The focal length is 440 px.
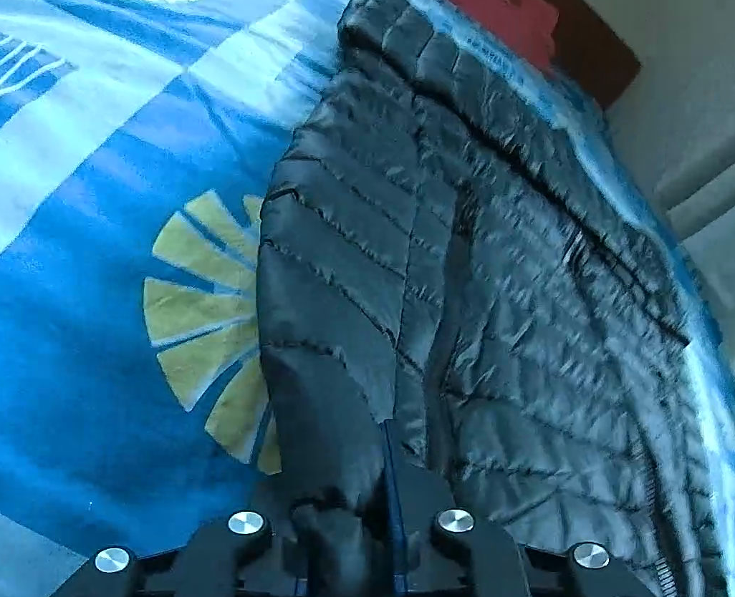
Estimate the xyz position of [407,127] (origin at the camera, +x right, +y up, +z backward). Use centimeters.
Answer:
(2.7, 11.3, -27.4)

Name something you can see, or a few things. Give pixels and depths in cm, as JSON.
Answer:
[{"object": "black quilted puffer jacket", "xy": [527, 294], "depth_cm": 27.0}]

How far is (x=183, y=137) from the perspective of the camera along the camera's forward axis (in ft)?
0.612

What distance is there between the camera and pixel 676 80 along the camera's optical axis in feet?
4.119

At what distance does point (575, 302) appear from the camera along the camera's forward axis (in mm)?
319

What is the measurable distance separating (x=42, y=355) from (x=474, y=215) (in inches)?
9.63

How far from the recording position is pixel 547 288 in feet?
0.969

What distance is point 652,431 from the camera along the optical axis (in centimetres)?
30.4

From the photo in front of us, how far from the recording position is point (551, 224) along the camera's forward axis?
1.179 ft

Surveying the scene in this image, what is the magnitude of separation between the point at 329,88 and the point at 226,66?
0.222 feet

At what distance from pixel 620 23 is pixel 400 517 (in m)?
2.124

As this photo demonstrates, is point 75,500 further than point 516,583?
Yes

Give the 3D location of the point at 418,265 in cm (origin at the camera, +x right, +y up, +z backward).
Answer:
(2.4, 1.6, -20.6)

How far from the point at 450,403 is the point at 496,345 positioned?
52mm

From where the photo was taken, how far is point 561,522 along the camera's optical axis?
0.184 meters

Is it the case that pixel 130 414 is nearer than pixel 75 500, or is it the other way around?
pixel 75 500

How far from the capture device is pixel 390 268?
18.8 cm

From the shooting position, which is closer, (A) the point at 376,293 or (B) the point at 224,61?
(A) the point at 376,293
